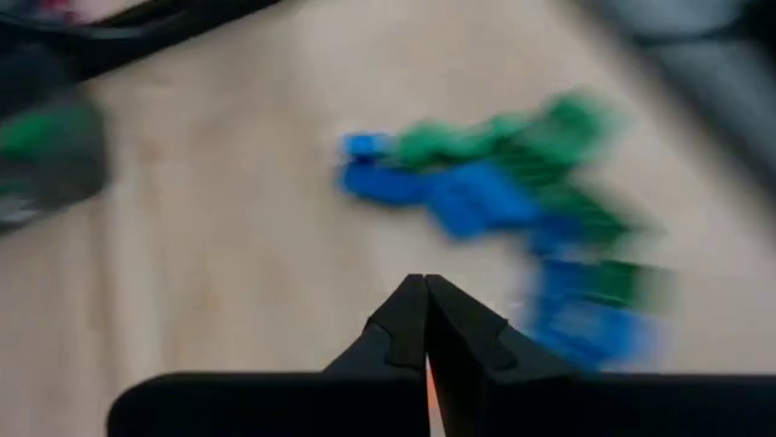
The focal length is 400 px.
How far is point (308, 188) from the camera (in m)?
0.371
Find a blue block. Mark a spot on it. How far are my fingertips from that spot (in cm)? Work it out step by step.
Where the fingertips would meet: pixel (429, 288), depth ≈ 10.9 cm
Blue block: pixel (394, 187), depth ≈ 33.1 cm
Ahead = object depth − fingertip depth = 33.1 − 10.9 = 22.2 cm
Right of the fingertips ≈ -0.8 cm
Down from the fingertips ≈ -4.7 cm
Straight-line distance = √(ahead² + right² + down²) = √(22.2² + (-0.8)² + (-4.7)²) = 22.7 cm
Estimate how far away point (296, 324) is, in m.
0.323
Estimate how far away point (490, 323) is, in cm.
7.6
